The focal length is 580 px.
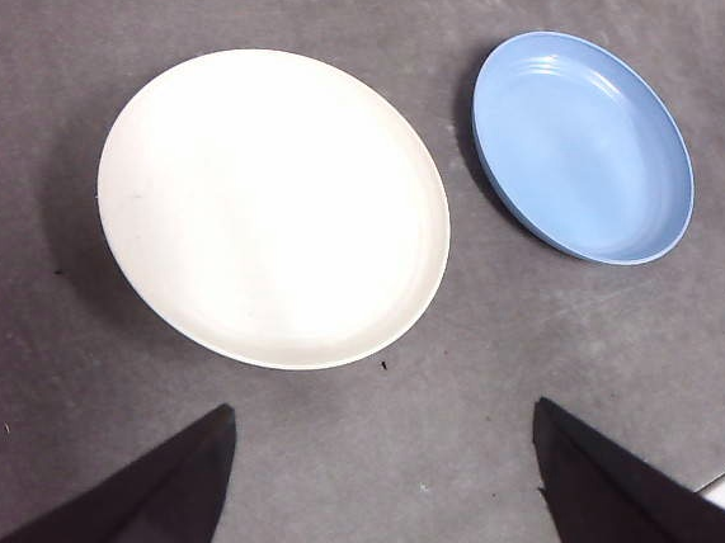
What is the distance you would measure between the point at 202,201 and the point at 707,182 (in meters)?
0.438

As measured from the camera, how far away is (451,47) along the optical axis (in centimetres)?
45.8

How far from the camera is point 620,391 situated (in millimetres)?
396

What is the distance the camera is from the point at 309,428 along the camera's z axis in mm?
319

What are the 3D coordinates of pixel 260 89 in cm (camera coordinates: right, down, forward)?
(-6.4, -11.5, 37.0)

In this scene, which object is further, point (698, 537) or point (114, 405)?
point (114, 405)

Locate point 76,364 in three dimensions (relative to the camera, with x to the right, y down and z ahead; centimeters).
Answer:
(-14.1, 4.6, 29.3)

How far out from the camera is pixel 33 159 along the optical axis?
0.322m

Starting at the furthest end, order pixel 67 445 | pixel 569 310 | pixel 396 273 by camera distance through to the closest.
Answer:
1. pixel 569 310
2. pixel 396 273
3. pixel 67 445

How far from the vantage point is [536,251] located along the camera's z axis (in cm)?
41.6

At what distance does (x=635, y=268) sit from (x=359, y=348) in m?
0.249

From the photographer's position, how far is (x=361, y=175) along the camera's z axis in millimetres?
383

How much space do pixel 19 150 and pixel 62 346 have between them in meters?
0.112

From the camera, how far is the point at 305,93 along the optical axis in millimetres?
380

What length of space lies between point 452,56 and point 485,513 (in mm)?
335

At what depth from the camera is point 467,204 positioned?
41.0 cm

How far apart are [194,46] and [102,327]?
19.3 centimetres

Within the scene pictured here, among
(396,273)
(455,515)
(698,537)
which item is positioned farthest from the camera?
(396,273)

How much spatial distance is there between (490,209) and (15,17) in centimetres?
32.0

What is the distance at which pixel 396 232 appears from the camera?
0.373 meters

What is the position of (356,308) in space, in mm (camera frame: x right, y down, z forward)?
(-4, 23, 345)

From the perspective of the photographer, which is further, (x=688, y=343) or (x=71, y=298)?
(x=688, y=343)

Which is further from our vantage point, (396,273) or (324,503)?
(396,273)
